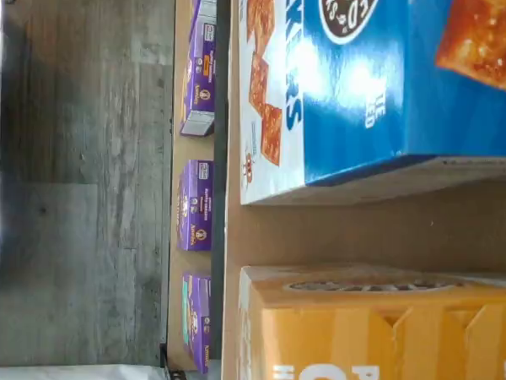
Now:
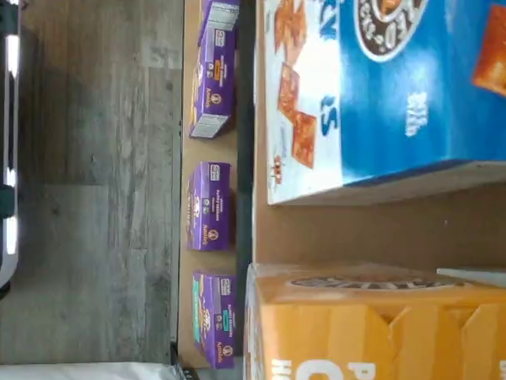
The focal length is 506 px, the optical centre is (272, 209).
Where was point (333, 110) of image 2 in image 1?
[297, 101]
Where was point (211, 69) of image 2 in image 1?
[200, 64]
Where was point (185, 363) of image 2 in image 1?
[175, 366]
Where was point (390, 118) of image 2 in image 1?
[349, 108]
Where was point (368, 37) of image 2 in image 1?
[331, 17]
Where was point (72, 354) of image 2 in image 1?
[60, 355]
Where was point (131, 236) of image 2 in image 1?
[121, 236]
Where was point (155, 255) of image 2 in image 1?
[145, 255]
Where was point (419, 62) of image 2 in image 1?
[380, 42]
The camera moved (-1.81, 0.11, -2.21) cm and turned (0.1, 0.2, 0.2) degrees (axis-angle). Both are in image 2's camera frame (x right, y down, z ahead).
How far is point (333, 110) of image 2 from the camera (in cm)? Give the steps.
In image 1: (297, 101)
Lens distortion: small
With the camera's turn undone = (297, 101) rotated by (-0.1, -0.2, -0.2) degrees = (295, 102)
Shift in x = 295 - 333 = -38 px
Pixels from centre = 295 - 272 = 23 px
Depth = (focal length × move right - pixels from centre × move ahead) / shift = (506 × (-1.81) - 23 × (-2.21)) / (-38) = (-915.86 - (-50.83)) / (-38) = -865.03 / (-38) = 22.8 cm
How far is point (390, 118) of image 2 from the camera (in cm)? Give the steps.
In image 1: (349, 108)
Lens distortion: small
With the camera's turn undone = (349, 108) rotated by (-0.1, -0.2, -0.2) degrees = (347, 109)
Shift in x = 347 - 390 = -43 px
Pixels from centre = 347 - 272 = 75 px
Depth = (focal length × move right - pixels from centre × move ahead) / shift = (506 × (-1.81) - 75 × (-2.21)) / (-43) = (-915.86 - (-165.75)) / (-43) = -750.11 / (-43) = 17.4 cm
